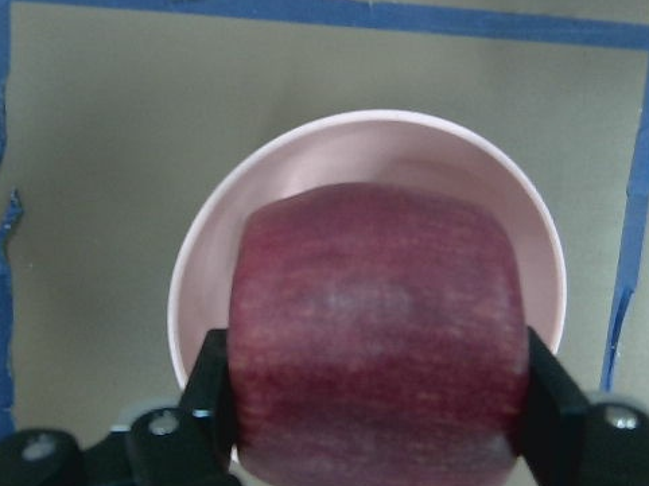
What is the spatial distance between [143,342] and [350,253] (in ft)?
0.424

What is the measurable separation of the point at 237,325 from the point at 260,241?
20 mm

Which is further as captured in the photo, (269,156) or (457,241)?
(269,156)

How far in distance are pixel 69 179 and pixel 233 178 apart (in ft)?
0.220

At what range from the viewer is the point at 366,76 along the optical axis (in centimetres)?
22.5

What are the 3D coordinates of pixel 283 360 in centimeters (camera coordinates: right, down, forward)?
(-0.8, 2.3, 12.6)

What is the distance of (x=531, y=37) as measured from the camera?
0.231 metres

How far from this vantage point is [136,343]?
0.234 meters

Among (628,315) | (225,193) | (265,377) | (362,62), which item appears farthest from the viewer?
(628,315)

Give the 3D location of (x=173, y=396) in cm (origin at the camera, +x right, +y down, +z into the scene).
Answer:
(-5.7, 5.8, 24.1)

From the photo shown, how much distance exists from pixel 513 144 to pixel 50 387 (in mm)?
195

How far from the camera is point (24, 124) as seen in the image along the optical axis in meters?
0.211

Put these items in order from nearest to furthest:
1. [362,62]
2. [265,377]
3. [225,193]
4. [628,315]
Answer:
[265,377], [225,193], [362,62], [628,315]

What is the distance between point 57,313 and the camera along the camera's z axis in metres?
0.227

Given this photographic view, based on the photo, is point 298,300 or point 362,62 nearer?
point 298,300

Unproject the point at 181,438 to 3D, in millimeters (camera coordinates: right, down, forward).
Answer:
(-24, 32, 105)

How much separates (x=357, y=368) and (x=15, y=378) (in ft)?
0.523

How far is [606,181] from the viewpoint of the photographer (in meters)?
0.249

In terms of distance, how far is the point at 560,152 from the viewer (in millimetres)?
243

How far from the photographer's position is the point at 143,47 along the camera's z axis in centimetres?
21.1

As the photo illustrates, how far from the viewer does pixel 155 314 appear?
232 millimetres

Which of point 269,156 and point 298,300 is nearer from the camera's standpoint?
point 298,300

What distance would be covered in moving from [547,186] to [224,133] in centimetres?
12.6
